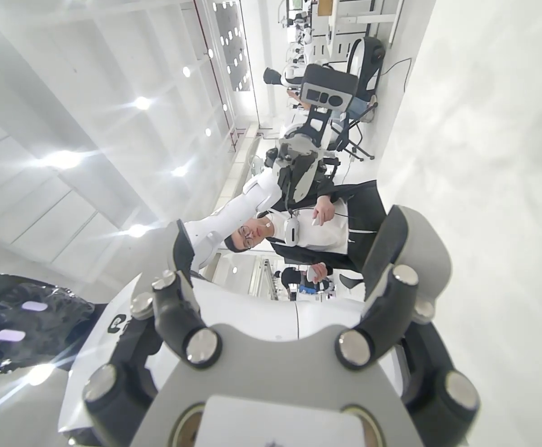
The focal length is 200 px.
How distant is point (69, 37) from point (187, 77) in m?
2.060

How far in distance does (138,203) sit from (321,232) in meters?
3.898

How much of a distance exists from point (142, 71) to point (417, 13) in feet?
13.631

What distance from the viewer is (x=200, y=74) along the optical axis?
455.8 cm

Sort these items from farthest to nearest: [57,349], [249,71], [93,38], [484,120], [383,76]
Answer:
[249,71]
[93,38]
[383,76]
[57,349]
[484,120]

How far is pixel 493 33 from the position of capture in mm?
193

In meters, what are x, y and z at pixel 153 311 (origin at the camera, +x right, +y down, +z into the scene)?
(-0.042, 0.031, 0.079)

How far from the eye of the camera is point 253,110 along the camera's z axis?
6.068 meters

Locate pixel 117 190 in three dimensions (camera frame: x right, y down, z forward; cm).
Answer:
(-258.5, -57.9, 350.8)

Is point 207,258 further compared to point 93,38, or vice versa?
point 93,38

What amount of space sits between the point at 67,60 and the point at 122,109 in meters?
0.783

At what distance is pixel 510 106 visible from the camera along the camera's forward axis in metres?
0.183

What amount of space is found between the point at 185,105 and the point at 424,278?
5389mm

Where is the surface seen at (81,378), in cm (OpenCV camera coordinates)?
(-30.8, 25.1, 37.3)

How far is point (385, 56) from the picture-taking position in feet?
6.545

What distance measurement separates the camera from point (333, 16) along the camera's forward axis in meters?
1.799

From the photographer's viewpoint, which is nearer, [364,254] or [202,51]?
[364,254]

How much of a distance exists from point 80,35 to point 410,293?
179.99 inches

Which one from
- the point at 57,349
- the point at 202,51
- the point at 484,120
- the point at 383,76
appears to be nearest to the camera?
the point at 484,120

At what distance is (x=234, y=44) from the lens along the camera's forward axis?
4927 millimetres

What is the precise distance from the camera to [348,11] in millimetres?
2350

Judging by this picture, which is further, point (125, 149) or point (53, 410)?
point (125, 149)

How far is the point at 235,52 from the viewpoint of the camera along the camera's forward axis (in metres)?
5.049
